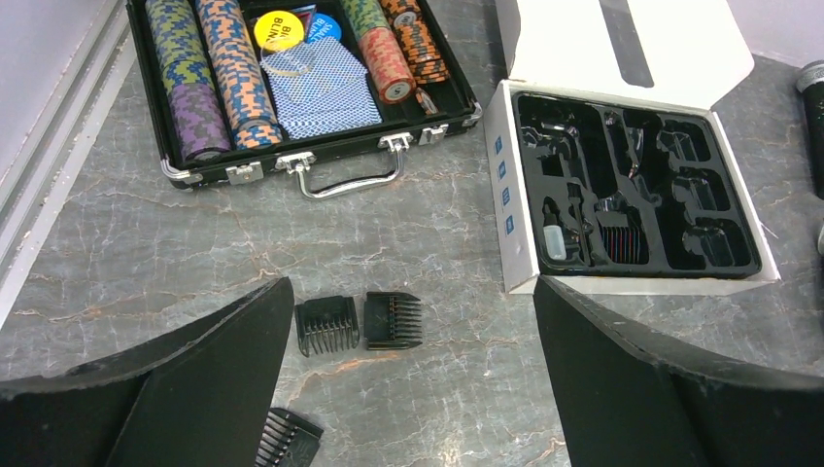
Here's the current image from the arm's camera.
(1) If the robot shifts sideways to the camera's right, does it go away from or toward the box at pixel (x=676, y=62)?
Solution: toward
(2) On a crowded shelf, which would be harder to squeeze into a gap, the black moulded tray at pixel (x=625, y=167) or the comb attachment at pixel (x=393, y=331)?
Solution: the black moulded tray
